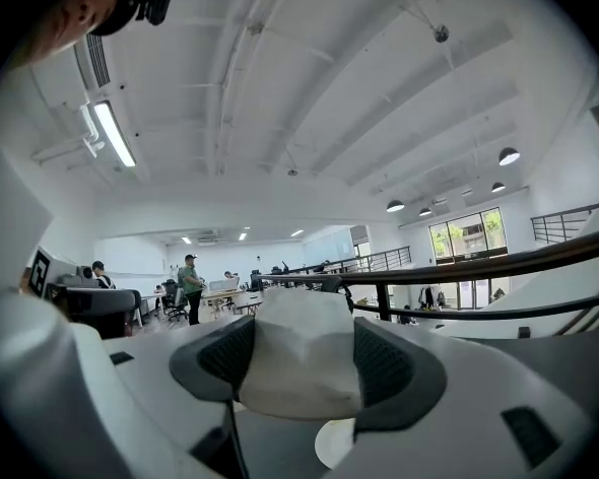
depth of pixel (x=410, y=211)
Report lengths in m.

About 6.28 m.

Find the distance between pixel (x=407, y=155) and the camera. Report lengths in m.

About 3.66 m.

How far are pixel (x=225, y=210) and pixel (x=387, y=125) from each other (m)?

About 4.28 m.

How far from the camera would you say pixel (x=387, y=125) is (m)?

About 2.79 m.

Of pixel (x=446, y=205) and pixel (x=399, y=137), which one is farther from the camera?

Pixel (x=446, y=205).

